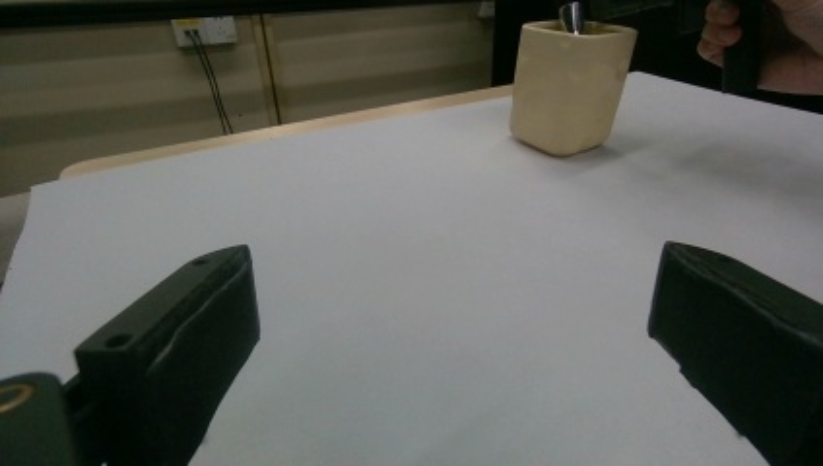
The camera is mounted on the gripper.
The cream square ceramic cup is roughly 9 centimeters across.
